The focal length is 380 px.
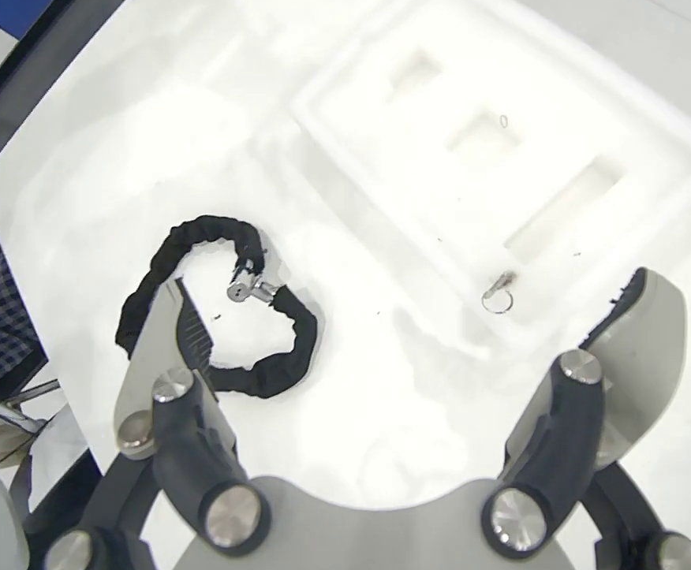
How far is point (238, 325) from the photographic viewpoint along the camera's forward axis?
14.98 inches

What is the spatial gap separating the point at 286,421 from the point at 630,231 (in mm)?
313

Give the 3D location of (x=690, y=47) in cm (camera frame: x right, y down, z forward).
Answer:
(84.0, -58.0, 75.0)

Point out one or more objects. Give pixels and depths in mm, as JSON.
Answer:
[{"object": "small key", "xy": [496, 291], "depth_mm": 261}, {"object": "tray", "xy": [374, 54], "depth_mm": 329}]

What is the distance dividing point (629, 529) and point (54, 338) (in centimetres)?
57.0

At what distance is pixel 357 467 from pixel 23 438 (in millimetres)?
923

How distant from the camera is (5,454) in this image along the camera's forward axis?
0.854 meters

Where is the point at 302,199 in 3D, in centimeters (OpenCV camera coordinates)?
(-4.6, -8.3, 37.3)

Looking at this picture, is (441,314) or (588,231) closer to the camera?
(588,231)

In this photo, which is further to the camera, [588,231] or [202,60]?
[202,60]

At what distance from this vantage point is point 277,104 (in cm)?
40.1

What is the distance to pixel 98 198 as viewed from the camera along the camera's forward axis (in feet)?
1.587

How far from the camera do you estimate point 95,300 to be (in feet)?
1.502

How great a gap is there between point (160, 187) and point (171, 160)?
0.034 metres

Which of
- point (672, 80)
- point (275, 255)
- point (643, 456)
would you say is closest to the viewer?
point (643, 456)

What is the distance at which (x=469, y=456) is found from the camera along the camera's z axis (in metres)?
0.286

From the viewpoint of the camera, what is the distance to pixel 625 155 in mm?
238

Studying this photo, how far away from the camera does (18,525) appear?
44.1cm
